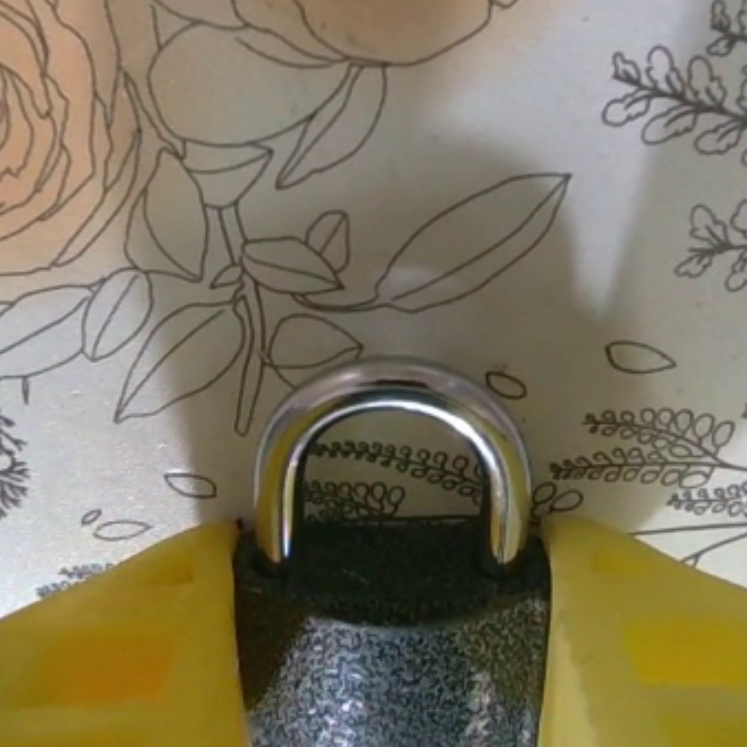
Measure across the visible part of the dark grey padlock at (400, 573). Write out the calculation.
Physical span ≈ 3.1 cm
Edges: (235, 573), (549, 573)
Apparent span = 549 - 235 = 314 px
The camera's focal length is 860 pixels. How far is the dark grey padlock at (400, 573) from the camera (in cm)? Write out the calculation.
Distance from the camera = focal length * physical span / apparent span = 860 * 3.1 / 314 = 8.5 cm
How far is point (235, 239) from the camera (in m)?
0.080
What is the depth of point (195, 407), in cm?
8.7
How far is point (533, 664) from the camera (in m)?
0.084
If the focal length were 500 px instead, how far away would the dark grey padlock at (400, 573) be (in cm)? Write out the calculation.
Distance from the camera = focal length * physical span / apparent span = 500 * 3.1 / 314 = 4.9 cm
